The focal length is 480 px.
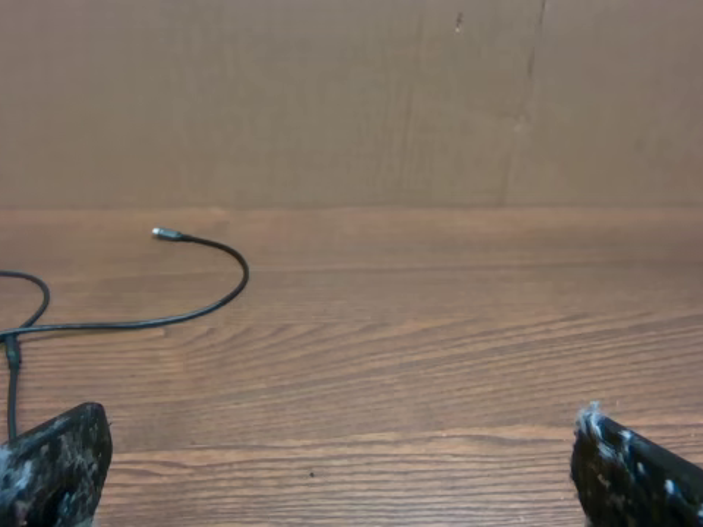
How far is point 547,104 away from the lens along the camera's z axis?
597mm

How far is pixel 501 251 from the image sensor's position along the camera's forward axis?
0.543m

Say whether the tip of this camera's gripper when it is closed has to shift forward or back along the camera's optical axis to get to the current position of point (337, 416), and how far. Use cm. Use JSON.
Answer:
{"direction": "forward", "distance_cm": 22.4}

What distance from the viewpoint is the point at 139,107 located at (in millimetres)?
544

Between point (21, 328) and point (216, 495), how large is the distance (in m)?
0.229

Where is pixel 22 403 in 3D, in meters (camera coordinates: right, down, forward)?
(-0.219, 0.093, 0.313)

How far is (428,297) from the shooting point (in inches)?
17.73

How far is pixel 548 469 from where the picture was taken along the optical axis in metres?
0.291

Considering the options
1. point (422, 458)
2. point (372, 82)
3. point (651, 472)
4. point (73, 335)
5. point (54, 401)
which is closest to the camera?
point (651, 472)

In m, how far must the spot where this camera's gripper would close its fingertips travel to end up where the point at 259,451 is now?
0.219

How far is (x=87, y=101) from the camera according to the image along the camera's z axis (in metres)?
0.535

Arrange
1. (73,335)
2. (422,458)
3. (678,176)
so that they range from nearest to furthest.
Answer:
(422,458) < (73,335) < (678,176)

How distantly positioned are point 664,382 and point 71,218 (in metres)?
0.624

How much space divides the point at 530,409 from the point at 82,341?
342 mm

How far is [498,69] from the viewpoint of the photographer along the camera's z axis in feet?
1.872

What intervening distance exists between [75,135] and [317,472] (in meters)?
0.488

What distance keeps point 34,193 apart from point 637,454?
670 mm

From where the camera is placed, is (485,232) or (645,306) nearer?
(645,306)

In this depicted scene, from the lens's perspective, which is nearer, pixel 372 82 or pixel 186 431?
pixel 186 431

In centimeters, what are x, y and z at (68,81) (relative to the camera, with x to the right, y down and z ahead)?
(-31.5, -20.3, 52.3)

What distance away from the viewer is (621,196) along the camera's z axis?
2.194 feet

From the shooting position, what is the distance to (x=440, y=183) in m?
0.629

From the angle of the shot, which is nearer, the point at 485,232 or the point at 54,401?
the point at 54,401

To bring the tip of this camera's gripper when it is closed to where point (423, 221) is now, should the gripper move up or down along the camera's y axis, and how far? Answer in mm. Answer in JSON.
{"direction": "up", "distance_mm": 87}

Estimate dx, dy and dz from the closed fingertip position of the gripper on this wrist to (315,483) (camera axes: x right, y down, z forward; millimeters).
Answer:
(-19, 94, 179)

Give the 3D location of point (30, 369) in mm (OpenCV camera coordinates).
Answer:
(-233, 77, 340)

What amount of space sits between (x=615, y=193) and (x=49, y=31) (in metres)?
0.727
